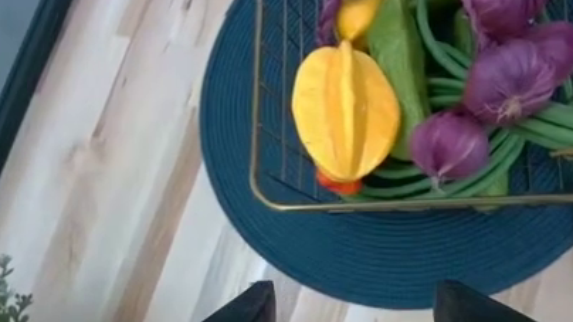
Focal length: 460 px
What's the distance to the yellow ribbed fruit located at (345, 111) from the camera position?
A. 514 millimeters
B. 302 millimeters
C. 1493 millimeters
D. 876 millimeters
B
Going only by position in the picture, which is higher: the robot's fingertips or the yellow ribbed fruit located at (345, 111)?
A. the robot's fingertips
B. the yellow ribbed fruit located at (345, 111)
B
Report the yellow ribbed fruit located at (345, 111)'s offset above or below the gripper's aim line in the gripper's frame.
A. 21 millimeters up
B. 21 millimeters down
A
